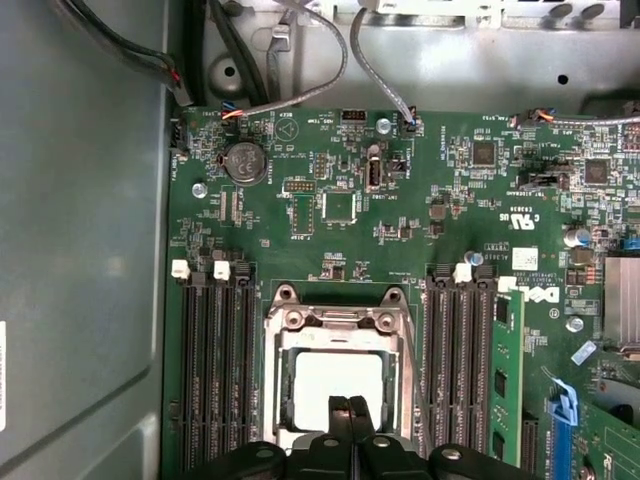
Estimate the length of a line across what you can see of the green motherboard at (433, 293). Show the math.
Real size ≈ 22.5 cm
Edges: (166, 293), (603, 294)
Size in pixels = √((603 - 166)² + (294 - 293)²) = 437 px
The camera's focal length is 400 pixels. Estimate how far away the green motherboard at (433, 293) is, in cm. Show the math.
Depth = focal length × real size / size in pixels = 400 × 22.5 / 437 = 20.6 cm
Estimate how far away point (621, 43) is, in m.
0.216
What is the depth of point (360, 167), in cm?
20.5
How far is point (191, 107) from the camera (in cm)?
20.7
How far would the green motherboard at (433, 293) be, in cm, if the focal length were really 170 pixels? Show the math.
Depth = focal length × real size / size in pixels = 170 × 22.5 / 437 = 8.8 cm
